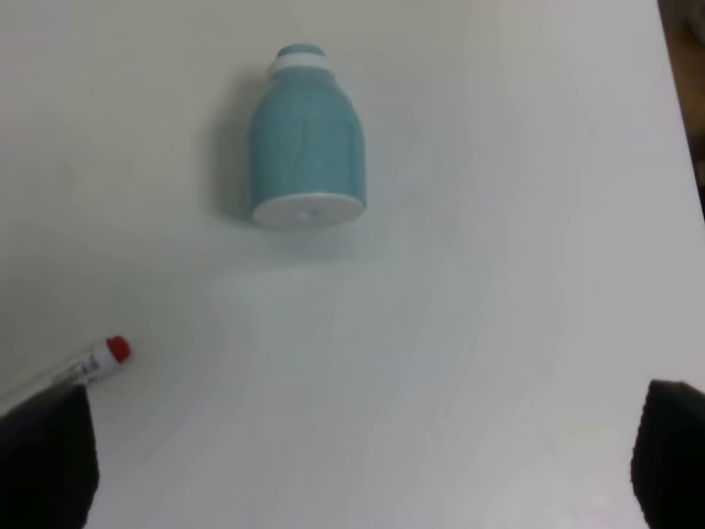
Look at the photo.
end effector lateral offset to the teal barrel-shaped plastic pencil sharpener:
Left by 1.9cm.
fingertips to the teal barrel-shaped plastic pencil sharpener along approach axis:
21.7cm.
up-down alignment to the teal barrel-shaped plastic pencil sharpener, tool frame:
Up by 0.8cm.
